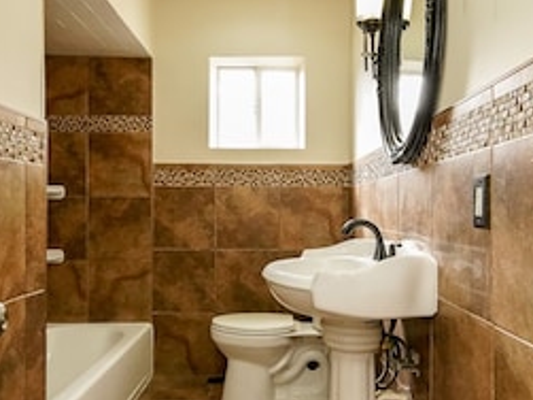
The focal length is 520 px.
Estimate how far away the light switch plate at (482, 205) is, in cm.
114.2
